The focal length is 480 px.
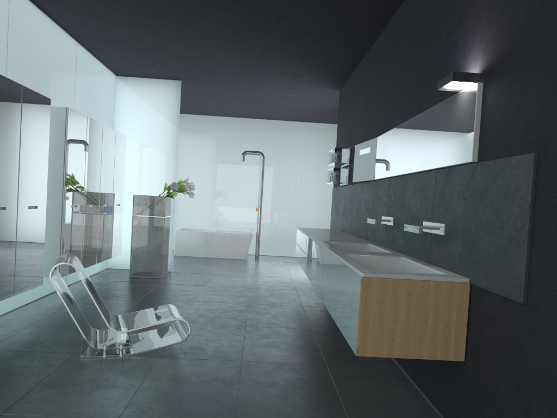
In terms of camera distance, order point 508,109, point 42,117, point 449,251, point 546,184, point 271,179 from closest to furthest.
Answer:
point 546,184 → point 508,109 → point 449,251 → point 42,117 → point 271,179

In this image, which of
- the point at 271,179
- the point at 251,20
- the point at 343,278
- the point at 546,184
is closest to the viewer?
the point at 546,184

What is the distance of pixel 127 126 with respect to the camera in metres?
9.42

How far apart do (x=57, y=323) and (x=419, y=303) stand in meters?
4.16

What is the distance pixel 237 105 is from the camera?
461 inches

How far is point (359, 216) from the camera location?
6841 millimetres

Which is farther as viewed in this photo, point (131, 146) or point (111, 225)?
point (131, 146)

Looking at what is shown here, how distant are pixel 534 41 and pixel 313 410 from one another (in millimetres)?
2798

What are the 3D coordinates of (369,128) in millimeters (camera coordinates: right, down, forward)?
(1253, -1256, 6634)

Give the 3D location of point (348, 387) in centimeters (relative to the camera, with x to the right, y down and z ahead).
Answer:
(59, 141, 404)

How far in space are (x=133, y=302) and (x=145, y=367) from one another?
2.63m

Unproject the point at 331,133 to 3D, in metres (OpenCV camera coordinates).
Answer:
(1.47, -2.40, 13.41)

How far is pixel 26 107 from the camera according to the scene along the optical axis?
514 centimetres

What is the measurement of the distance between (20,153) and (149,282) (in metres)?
3.76

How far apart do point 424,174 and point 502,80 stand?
1363 mm

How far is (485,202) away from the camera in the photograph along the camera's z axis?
3051mm

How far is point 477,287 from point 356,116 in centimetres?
495

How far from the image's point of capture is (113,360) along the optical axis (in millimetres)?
4370

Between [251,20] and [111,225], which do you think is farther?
[111,225]

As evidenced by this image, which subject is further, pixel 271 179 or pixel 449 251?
pixel 271 179

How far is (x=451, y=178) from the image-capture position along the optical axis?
363 cm

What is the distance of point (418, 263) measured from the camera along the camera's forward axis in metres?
3.99

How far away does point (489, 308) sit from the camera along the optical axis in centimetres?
295
